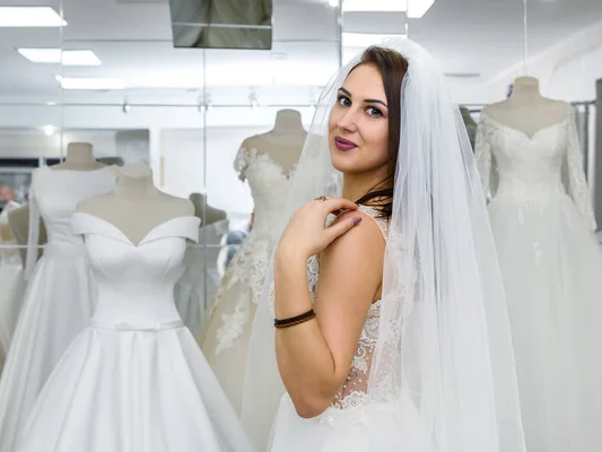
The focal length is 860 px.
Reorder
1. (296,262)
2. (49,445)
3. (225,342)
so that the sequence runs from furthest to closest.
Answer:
(225,342) → (49,445) → (296,262)

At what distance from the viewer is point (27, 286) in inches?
156

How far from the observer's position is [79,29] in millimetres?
3987

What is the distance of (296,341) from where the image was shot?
59.9 inches

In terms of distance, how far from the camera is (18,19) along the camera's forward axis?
156 inches

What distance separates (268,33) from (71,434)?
6.80 ft

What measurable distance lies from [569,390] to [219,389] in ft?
4.30

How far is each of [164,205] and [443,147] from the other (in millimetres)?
1669

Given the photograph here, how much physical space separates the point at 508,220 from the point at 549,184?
249mm

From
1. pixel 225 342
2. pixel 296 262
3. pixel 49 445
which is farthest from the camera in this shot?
pixel 225 342

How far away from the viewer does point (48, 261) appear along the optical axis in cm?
363

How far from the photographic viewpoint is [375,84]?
5.62ft

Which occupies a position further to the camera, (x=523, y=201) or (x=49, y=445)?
(x=523, y=201)

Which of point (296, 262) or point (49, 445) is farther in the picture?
point (49, 445)

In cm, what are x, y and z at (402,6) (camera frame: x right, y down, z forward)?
(47, -102, 398)

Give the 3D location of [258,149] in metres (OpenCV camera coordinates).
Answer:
(-0.19, -0.33, 3.76)

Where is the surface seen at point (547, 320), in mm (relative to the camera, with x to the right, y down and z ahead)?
(955, 366, 3336)

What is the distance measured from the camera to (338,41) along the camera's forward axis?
4025 mm

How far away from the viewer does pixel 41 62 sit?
3.99 metres

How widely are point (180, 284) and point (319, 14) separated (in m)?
1.43

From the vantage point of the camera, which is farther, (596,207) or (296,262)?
(596,207)

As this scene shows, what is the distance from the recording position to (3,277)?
406 centimetres

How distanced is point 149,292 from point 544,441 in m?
1.55
